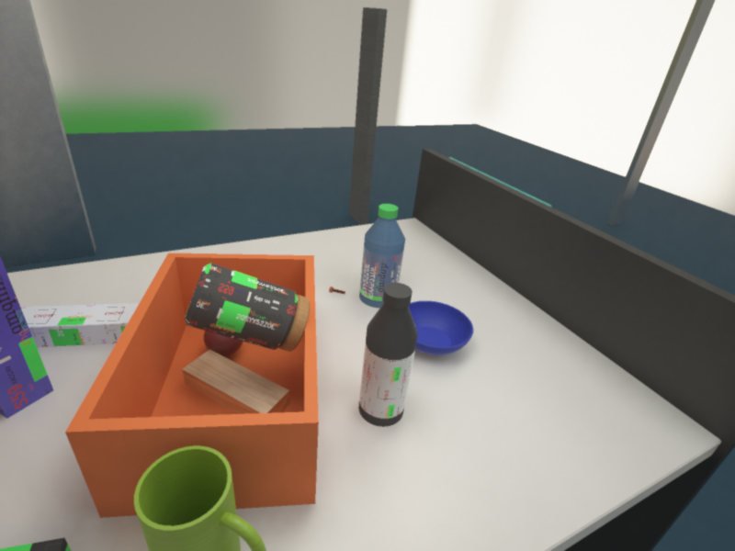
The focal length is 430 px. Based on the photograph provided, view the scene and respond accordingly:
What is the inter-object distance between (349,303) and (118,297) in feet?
1.23

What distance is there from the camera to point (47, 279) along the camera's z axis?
72.4 centimetres

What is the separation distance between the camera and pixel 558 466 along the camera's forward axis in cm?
49.6

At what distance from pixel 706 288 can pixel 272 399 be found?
54.7cm

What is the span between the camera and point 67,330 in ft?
1.91

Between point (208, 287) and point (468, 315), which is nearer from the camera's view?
point (208, 287)

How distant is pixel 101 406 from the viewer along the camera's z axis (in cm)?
37.8

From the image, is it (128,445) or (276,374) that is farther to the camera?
(276,374)

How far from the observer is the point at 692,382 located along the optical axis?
568 millimetres

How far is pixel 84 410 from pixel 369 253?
1.426 ft

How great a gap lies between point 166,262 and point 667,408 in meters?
0.70

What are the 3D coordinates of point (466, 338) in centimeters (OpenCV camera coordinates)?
(14.8, 9.4, 64.7)

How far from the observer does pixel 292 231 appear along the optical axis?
275.5cm

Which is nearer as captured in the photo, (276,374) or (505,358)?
(276,374)

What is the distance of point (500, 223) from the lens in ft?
2.71

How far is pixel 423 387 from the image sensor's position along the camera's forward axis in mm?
585

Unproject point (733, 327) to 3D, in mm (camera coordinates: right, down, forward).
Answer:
(437, 62, 516)
